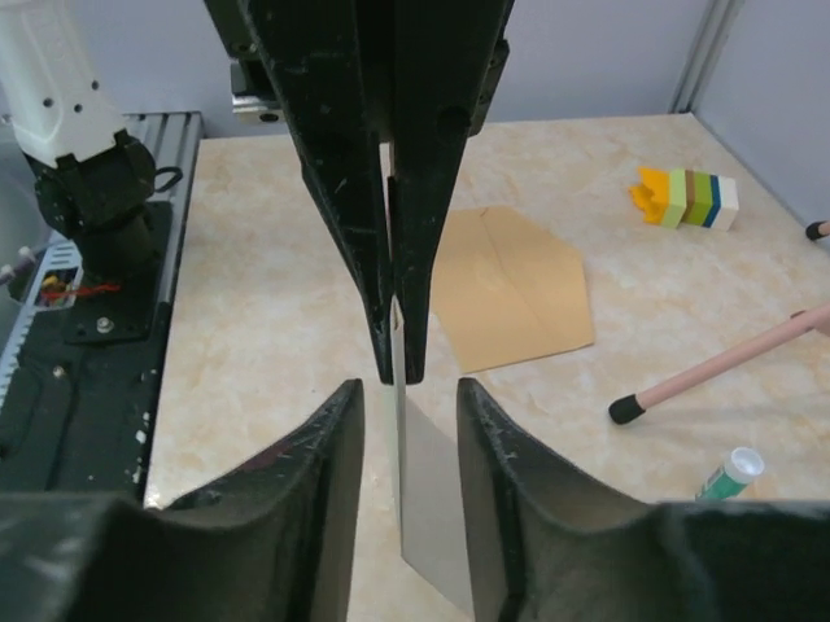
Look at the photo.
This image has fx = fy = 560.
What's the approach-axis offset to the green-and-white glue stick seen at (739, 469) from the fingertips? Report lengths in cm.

7.1

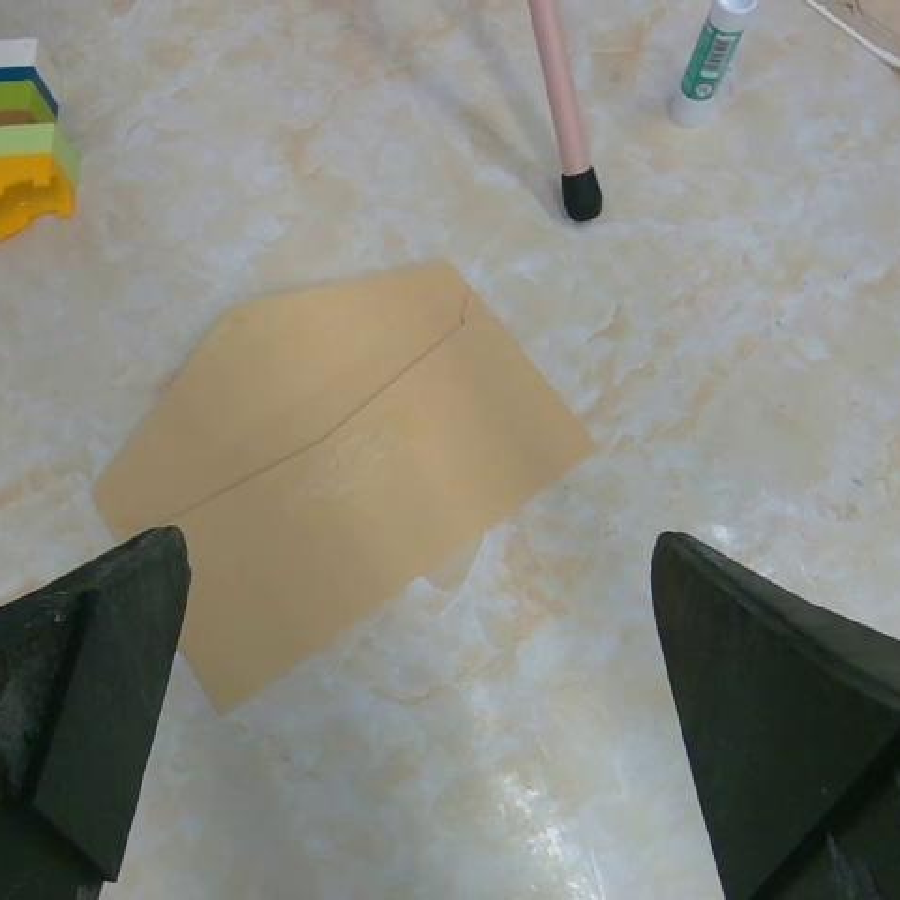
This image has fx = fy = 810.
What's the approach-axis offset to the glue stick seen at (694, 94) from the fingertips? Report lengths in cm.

34.3

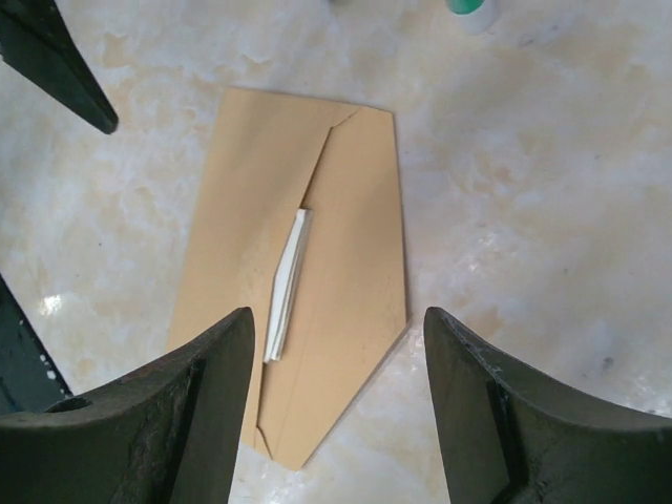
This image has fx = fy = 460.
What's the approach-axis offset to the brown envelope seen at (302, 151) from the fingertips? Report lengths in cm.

14.7

